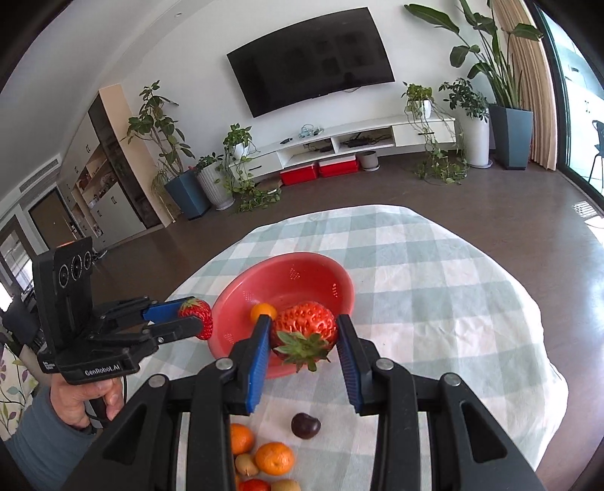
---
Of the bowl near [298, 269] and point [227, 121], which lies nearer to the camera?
bowl near [298, 269]
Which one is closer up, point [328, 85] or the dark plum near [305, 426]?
dark plum near [305, 426]
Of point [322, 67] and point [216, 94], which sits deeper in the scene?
point [216, 94]
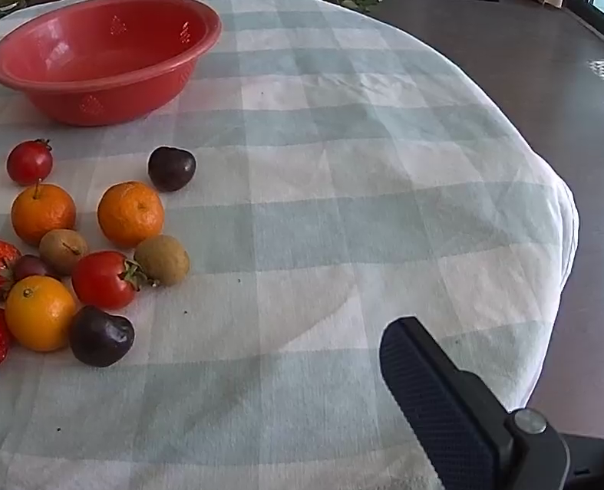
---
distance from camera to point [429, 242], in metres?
0.28
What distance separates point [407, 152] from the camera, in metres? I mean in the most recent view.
0.33
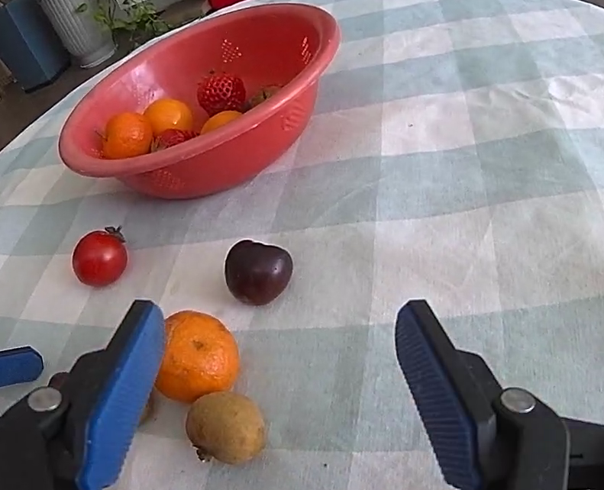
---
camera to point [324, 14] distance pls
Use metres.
0.28
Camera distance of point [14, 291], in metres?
0.27
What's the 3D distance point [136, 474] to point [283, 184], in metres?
0.17
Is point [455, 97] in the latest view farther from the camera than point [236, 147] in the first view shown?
no
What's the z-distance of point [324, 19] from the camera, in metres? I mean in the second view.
0.49
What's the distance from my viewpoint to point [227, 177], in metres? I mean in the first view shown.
2.09
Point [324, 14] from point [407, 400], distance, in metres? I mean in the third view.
0.24
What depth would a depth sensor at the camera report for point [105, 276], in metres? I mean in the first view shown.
2.45
